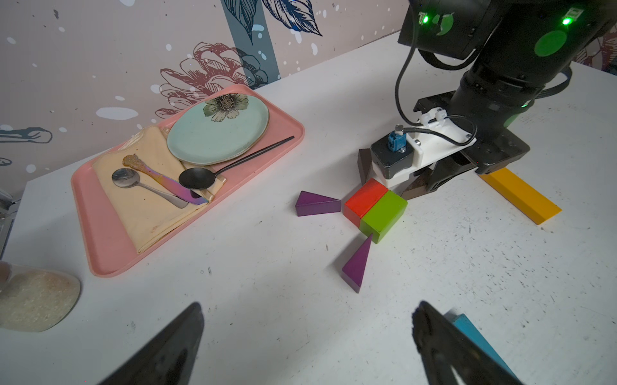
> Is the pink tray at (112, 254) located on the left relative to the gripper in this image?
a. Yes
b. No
a
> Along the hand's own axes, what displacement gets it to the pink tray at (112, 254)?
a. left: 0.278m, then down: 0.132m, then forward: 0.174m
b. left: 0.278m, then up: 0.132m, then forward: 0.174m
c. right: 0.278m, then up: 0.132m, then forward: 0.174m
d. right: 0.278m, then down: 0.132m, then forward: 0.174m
a
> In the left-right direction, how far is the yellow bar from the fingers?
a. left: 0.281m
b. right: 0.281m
b
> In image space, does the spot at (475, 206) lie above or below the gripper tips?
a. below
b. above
b
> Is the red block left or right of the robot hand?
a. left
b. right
b
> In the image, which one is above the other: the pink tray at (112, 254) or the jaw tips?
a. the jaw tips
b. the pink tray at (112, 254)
b
